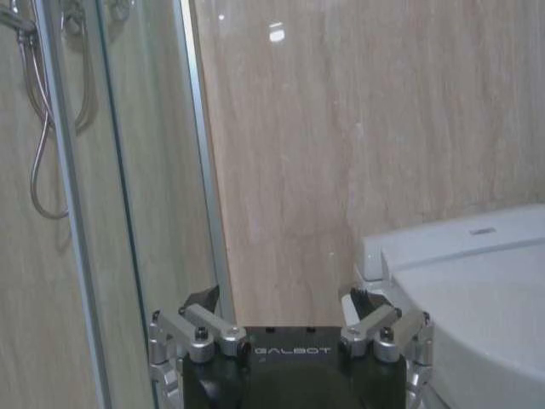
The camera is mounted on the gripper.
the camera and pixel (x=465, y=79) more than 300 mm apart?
Yep

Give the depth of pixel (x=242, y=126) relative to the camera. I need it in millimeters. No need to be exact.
802 mm

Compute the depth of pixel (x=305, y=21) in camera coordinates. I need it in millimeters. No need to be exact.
778 mm

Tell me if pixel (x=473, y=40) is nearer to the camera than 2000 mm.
Yep

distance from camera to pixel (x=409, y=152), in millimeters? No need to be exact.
760 mm

